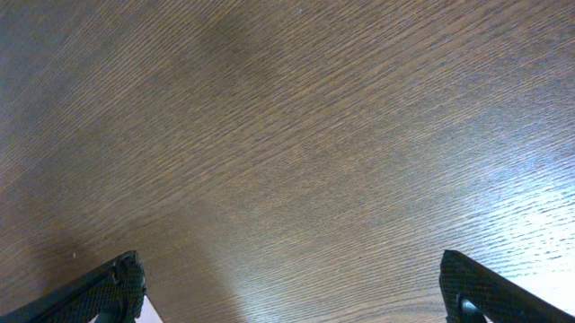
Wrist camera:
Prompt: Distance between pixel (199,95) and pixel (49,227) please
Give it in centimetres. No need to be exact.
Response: approx. 23 cm

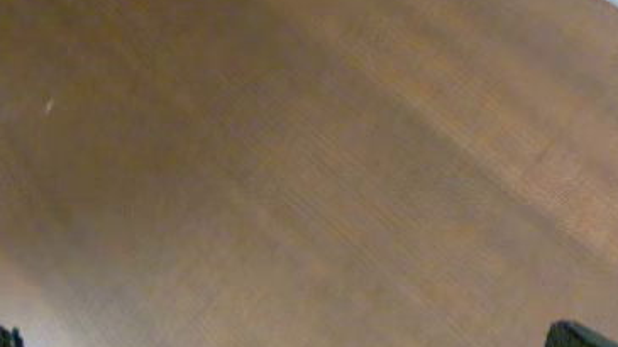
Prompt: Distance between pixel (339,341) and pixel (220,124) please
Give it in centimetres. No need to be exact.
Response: approx. 18 cm

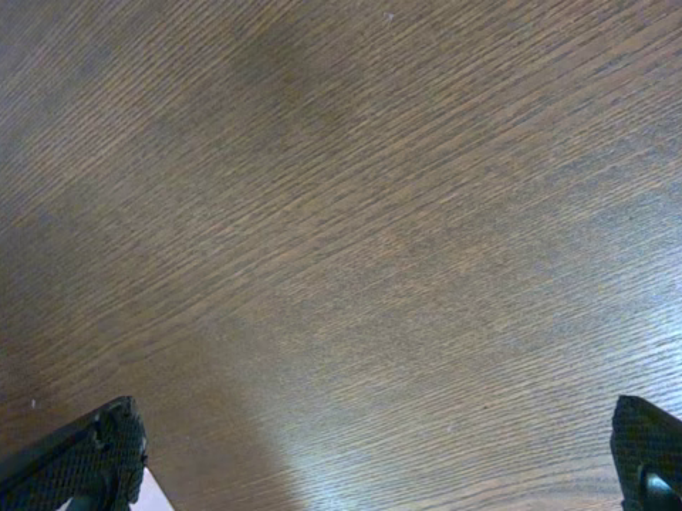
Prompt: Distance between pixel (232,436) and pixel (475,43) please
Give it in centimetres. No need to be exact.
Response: approx. 25 cm

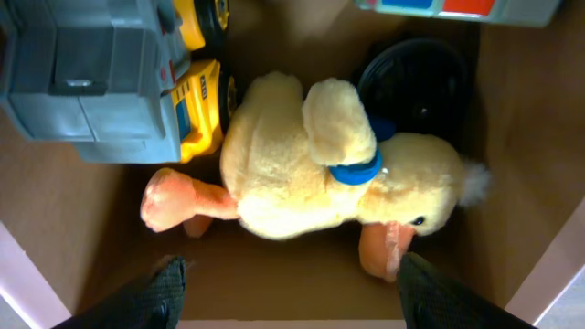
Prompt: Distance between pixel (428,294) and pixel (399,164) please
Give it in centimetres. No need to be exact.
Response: approx. 6 cm

